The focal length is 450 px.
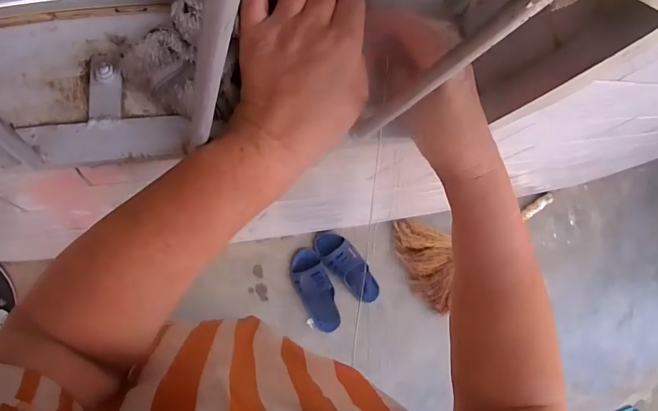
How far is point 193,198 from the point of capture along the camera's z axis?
25.3cm

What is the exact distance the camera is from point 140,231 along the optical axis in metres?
0.244

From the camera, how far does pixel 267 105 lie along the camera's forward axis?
0.264 meters

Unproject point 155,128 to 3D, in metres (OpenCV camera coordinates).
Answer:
(-0.116, -0.049, 0.280)

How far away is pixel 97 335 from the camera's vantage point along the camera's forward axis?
0.233 metres

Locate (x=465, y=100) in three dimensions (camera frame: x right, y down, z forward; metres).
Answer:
(0.090, -0.068, 0.279)

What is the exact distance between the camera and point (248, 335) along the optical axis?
0.407m

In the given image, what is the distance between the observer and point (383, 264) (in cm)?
141.0

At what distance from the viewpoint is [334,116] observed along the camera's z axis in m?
0.271

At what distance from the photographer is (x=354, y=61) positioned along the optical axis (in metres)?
0.264

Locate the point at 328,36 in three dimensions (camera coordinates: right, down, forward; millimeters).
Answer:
(0, -101, 256)

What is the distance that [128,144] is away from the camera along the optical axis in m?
0.273
